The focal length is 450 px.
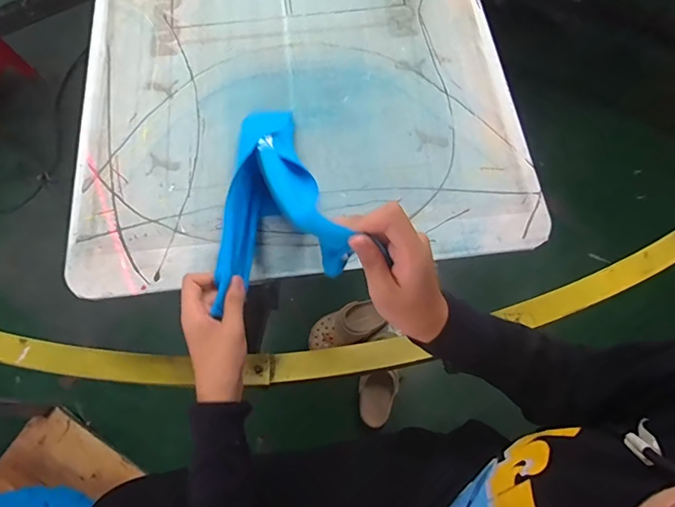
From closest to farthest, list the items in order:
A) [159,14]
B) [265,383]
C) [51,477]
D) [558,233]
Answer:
[265,383] < [159,14] < [51,477] < [558,233]

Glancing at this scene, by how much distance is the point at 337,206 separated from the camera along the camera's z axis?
1.851ft

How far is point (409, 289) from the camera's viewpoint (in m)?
0.354

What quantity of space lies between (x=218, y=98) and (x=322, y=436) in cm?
91.6

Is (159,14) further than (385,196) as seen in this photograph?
Yes

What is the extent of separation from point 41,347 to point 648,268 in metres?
0.905

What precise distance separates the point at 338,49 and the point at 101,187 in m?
0.386

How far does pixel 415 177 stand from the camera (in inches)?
22.97

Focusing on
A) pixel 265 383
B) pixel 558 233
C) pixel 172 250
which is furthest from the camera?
pixel 558 233

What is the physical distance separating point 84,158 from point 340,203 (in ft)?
1.145

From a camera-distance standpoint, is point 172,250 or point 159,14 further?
point 159,14

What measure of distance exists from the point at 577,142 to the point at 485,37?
110.6 centimetres

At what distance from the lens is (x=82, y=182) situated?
58.5 centimetres

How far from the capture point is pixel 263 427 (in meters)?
1.217

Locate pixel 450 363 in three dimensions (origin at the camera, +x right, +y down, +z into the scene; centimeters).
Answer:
(10.7, 10.3, 42.3)

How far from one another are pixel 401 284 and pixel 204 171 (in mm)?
354

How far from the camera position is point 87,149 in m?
0.604

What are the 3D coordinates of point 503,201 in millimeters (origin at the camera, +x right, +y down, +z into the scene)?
(211, -66, 571)

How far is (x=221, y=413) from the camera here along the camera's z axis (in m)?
0.416

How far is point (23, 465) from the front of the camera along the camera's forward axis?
42.87 inches

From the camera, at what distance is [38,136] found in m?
1.571

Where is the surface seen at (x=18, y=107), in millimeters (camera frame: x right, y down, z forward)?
(-1134, -519, 1596)

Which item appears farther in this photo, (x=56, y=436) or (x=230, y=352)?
(x=56, y=436)
